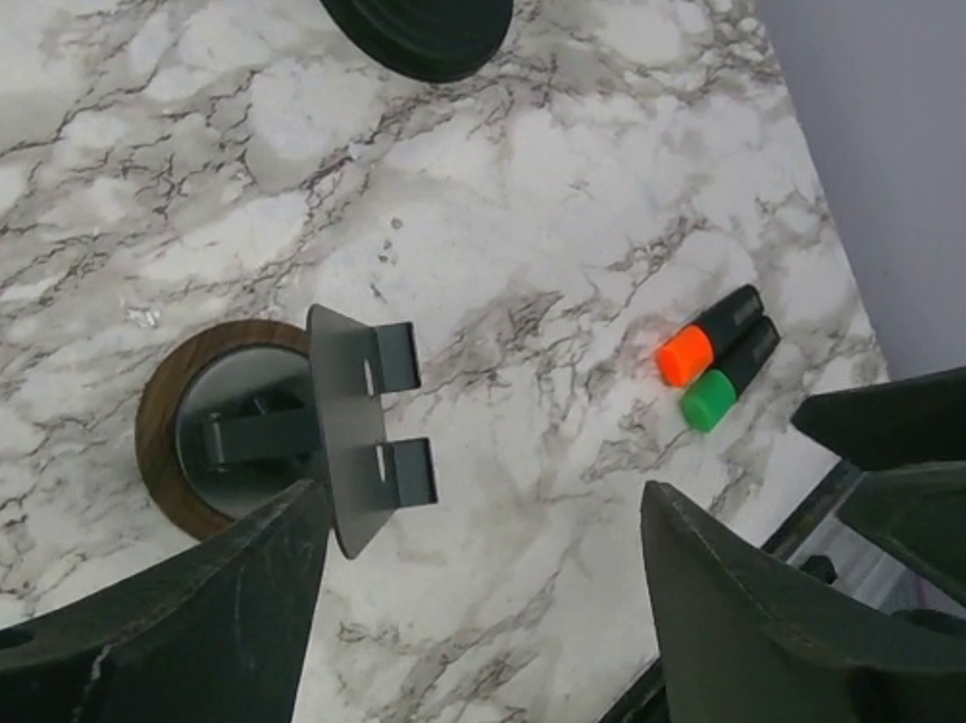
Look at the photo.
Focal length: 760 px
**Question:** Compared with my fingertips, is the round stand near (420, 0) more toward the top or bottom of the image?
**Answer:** Top.

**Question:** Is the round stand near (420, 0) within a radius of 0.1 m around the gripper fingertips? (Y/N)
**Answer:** N.

